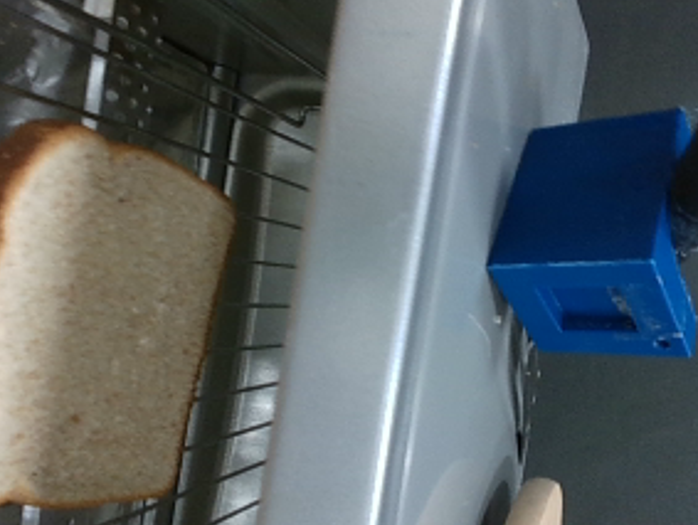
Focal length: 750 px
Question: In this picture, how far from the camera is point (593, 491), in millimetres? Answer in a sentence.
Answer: Along the camera's viewing axis, point (593, 491) is 442 mm out.

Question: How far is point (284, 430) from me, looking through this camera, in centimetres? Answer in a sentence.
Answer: The range from the camera to point (284, 430) is 14.8 cm.

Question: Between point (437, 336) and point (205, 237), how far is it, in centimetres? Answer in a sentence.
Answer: The distance from point (205, 237) to point (437, 336) is 11.4 cm.

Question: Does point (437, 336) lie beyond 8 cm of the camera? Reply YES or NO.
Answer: YES.

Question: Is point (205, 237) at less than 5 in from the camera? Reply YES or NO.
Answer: NO.

